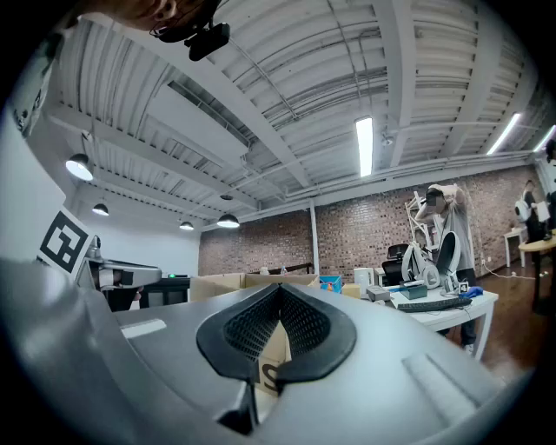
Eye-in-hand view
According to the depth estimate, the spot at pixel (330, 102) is 1.33 metres from the camera.
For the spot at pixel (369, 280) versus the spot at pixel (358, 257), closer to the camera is the spot at pixel (369, 280).
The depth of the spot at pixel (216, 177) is 2.92 metres.
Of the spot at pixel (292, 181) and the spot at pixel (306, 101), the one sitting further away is the spot at pixel (292, 181).
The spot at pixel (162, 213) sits 4.29 metres from the camera.
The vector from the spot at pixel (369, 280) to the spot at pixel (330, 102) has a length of 2.12 metres.
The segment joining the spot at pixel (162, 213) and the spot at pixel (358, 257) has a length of 6.78 metres.
